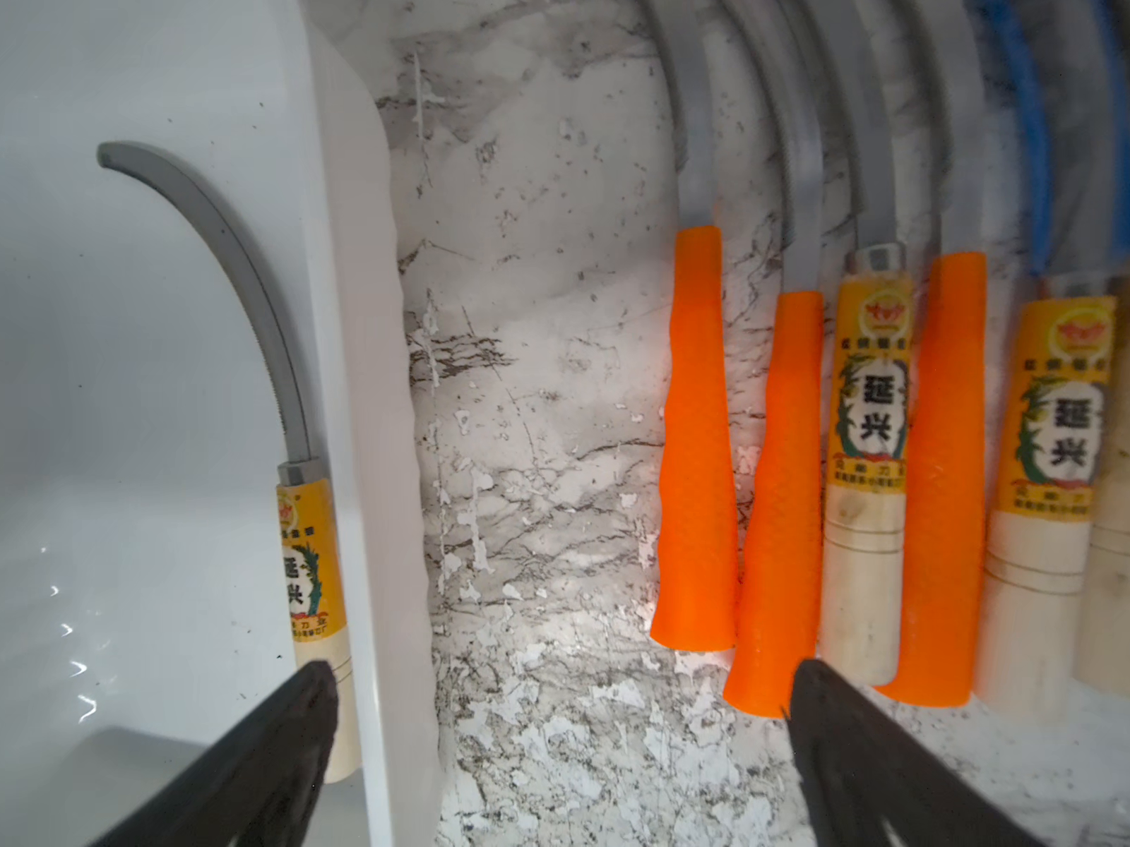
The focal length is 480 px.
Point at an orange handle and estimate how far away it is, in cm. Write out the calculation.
Location: (696, 554)
Endpoints: (692, 650), (709, 226)
Apparent span = √((709 - 692)² + (650 - 226)²) = 424 px
Actual span ≈ 14.2 cm
Distance = focal length · actual span / apparent span = 480 · 14.2 / 424 = 16.1 cm
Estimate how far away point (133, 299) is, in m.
0.215
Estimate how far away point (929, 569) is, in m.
0.158
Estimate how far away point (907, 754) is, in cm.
7.0
